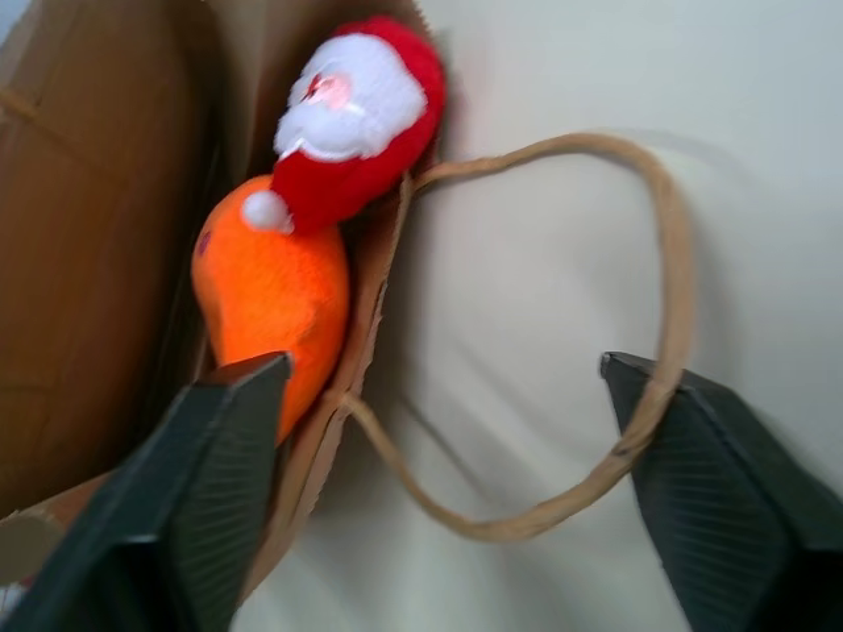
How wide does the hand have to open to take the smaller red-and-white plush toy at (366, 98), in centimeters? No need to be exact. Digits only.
4
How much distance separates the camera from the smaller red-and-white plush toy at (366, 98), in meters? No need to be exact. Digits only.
0.14
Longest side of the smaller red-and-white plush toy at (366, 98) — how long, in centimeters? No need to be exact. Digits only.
7
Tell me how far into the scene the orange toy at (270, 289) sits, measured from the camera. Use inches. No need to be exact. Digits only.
6
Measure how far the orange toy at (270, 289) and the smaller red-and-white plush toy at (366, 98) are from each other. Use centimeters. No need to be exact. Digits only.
6
